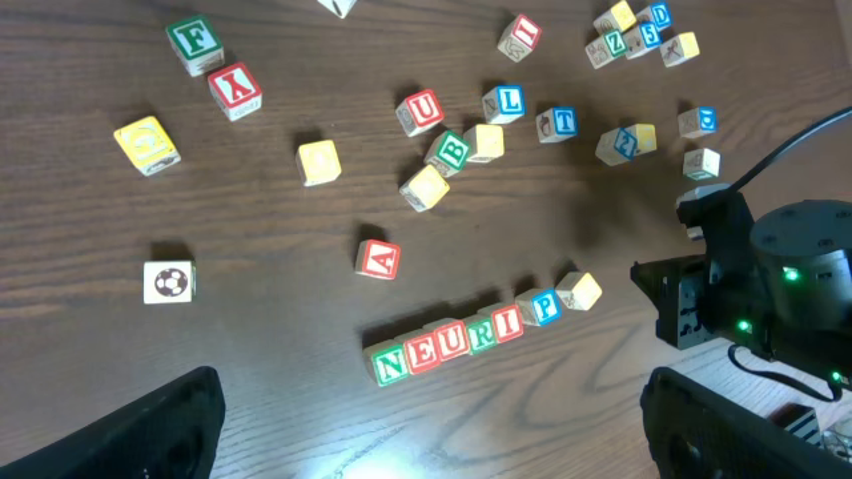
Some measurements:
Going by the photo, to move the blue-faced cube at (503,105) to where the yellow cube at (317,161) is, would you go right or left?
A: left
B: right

A: left

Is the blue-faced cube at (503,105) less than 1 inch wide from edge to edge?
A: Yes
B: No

B: No

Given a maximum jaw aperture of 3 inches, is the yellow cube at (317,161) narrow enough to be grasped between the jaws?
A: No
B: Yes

B: Yes

